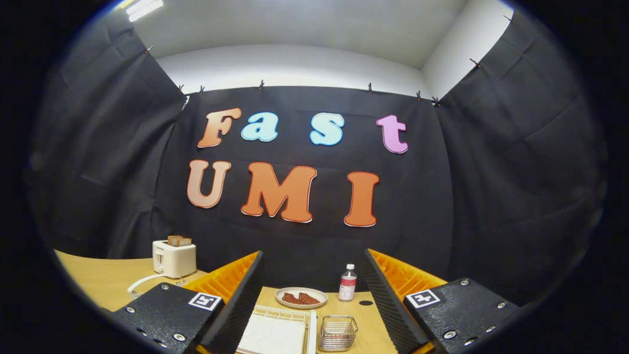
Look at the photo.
A string stretched from the cream toaster @ (174, 257) to the shallow oval dish @ (301, 297) would measure 19.4 in.
The distance from the camera to the cream toaster @ (174, 257) is 20.1 in.
The estimated depth of the shallow oval dish @ (301, 297) from the camera is 23.1 in.
From the camera's viewpoint, the farther of the surface at (329, 189) and the surface at (176, 69) is the surface at (176, 69).
The depth of the surface at (211, 153) is 39.7 in.
Between the surface at (386, 214) and the surface at (328, 263), the distance is 14.5 in.
